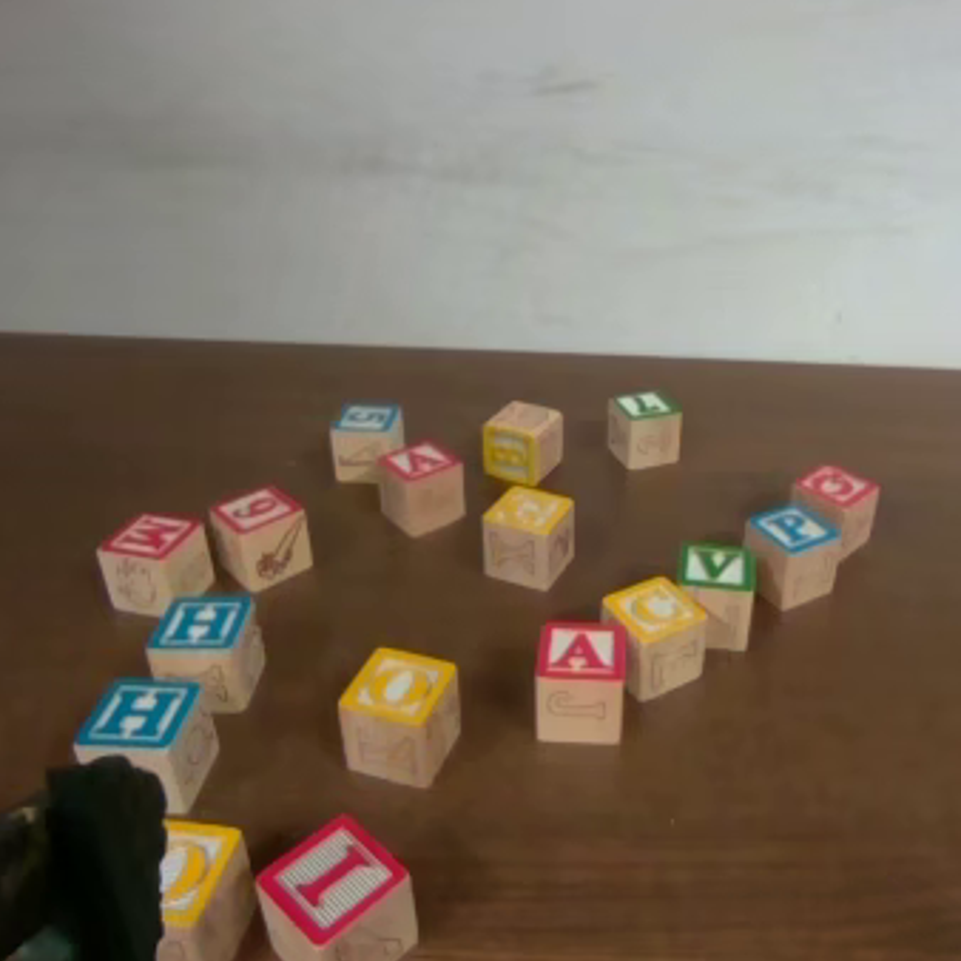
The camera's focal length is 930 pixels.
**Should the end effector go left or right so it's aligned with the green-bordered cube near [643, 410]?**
Right.

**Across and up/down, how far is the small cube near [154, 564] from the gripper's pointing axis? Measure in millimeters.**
181 mm to the left, then 117 mm down.

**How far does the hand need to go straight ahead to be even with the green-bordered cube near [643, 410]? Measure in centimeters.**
Roughly 38.1 cm.

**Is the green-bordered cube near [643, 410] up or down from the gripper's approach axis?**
Down.

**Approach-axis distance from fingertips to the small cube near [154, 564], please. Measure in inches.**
Roughly 9.3 in.

